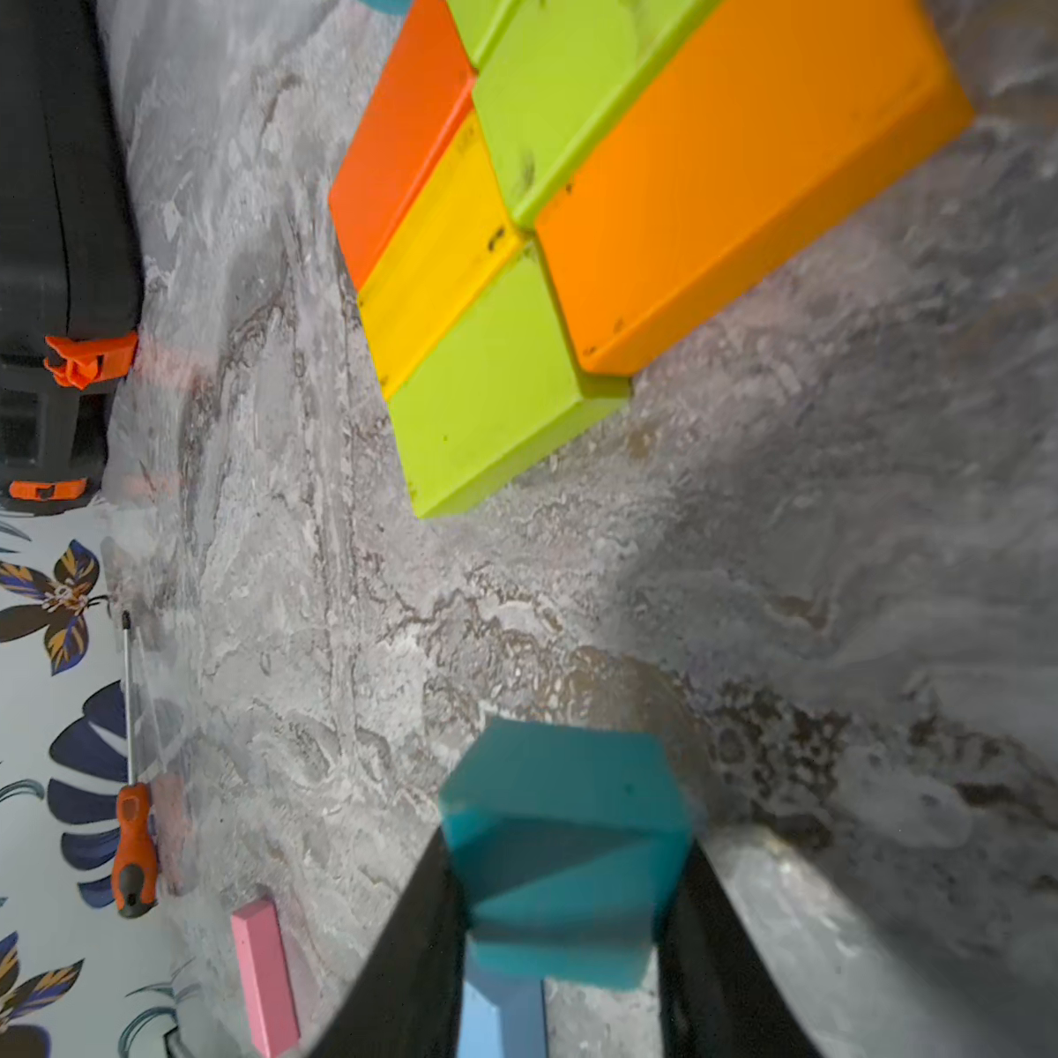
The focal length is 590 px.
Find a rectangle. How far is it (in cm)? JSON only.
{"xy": [455, 244], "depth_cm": 12.5}
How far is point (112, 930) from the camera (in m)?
0.578
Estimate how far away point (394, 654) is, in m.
0.190
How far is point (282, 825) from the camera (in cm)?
27.9
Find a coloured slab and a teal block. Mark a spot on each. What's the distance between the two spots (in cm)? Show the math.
Coloured slab: pixel (796, 108), depth ≈ 7.4 cm
Teal block: pixel (567, 828), depth ≈ 7.7 cm
Difference across the image ≈ 9.0 cm
Depth difference = 7.7 - 7.4 = 0.3 cm
Total distance = √(difference across the image² + depth difference²) = √(9.0² + 0.3²) = 9.0 cm
